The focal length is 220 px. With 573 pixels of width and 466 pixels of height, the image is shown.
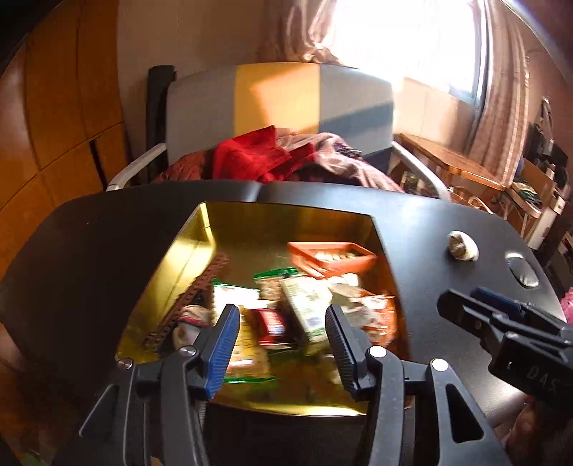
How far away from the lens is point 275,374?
20.0cm

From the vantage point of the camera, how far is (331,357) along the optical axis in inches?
6.67

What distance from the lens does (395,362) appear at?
68mm

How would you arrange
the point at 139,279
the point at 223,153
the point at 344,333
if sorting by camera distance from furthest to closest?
the point at 223,153
the point at 139,279
the point at 344,333

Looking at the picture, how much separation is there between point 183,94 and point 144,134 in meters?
0.55

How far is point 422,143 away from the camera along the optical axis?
93.1 centimetres

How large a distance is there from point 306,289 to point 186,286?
0.17 m

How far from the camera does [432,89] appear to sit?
2.834ft

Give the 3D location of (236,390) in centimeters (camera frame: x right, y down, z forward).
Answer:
(-4.5, 13.9, 18.4)

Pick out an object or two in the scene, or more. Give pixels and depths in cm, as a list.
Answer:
- orange rack (331,256): 24.7 cm
- red sachet (270,324): 18.3 cm
- brown brick strip (193,294): 23.6 cm
- chair (287,100): 80.9 cm
- table (430,229): 39.0 cm
- gold tin (201,247): 33.1 cm

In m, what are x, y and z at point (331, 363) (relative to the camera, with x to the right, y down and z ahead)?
(0.042, 0.097, 0.170)

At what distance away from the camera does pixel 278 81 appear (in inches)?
30.27

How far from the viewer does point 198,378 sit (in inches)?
2.63

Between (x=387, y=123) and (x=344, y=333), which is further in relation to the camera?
(x=387, y=123)

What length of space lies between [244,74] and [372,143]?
67.6 centimetres

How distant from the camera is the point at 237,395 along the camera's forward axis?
18.0cm

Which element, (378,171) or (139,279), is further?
(378,171)

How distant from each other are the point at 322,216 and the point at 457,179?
156.6cm
